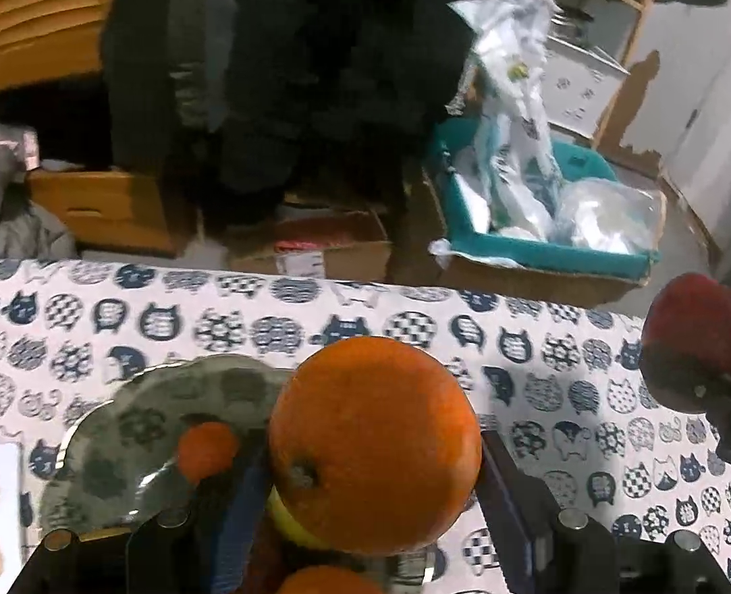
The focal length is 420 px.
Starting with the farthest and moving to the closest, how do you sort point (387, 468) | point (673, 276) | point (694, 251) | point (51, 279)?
point (694, 251), point (673, 276), point (51, 279), point (387, 468)

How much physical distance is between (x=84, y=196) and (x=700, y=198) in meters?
2.190

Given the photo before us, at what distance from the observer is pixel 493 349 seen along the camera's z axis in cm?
34.1

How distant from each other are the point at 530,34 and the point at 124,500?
27.38 inches

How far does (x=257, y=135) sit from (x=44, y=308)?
1.000ft

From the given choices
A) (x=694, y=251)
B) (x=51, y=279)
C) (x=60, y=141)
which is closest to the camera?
(x=51, y=279)

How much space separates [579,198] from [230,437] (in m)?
0.539

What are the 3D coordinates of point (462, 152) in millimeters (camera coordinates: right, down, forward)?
(145, -218, 586)

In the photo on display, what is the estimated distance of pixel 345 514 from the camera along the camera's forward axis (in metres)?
0.088

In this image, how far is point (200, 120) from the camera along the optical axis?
47.7cm

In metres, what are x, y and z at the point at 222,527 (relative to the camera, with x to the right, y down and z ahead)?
(-0.029, 0.046, 0.070)

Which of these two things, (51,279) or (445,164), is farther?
(445,164)

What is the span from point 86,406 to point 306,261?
0.451m

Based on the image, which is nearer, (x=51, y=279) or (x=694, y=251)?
(x=51, y=279)

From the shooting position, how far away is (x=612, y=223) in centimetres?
54.0

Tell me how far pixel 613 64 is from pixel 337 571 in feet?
2.682

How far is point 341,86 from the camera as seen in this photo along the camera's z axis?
0.520m

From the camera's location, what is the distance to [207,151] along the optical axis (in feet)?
1.759

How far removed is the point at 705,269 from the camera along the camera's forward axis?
1.239 metres

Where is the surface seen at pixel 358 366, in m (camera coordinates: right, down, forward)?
(-0.002, 0.017, 0.098)

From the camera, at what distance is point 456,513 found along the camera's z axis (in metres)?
0.093

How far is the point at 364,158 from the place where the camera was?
0.606 meters

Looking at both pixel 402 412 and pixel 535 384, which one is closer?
pixel 402 412
